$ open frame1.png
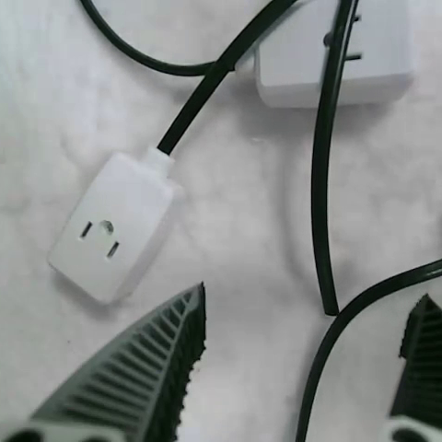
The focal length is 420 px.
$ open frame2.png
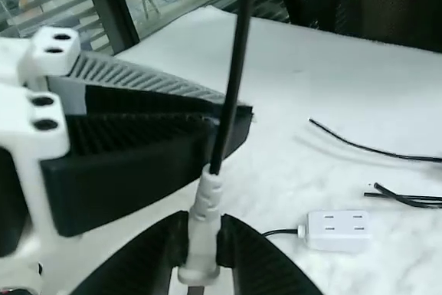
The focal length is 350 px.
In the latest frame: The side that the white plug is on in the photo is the right.
